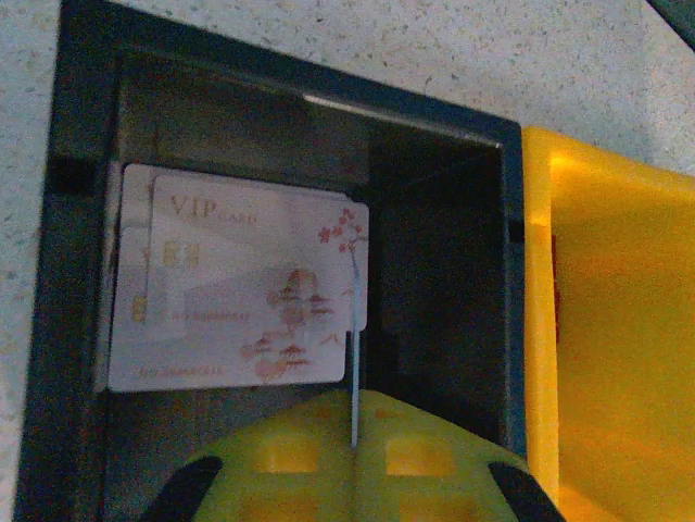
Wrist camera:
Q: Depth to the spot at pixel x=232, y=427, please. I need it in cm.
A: 15.2 cm.
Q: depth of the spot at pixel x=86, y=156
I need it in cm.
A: 7.5 cm.
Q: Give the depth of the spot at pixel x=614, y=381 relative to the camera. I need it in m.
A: 0.206 m.
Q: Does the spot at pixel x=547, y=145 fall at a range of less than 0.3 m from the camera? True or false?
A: True.
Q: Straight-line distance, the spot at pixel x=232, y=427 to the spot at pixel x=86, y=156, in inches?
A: 4.4 in.
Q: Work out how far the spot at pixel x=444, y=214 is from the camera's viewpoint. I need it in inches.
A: 5.6 in.
